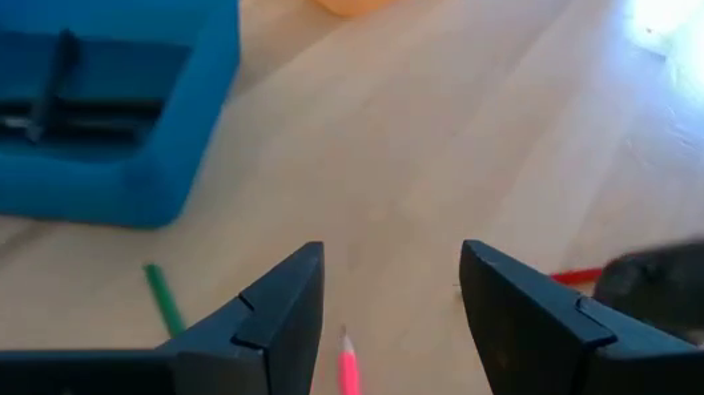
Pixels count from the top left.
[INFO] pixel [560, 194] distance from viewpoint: 11 in.
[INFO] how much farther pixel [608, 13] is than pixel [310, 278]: 12 in.
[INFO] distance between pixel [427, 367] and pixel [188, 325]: 5 in.
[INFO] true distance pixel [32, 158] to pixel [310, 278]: 7 in.
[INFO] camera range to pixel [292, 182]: 11 in.
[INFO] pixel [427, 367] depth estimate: 8 in.
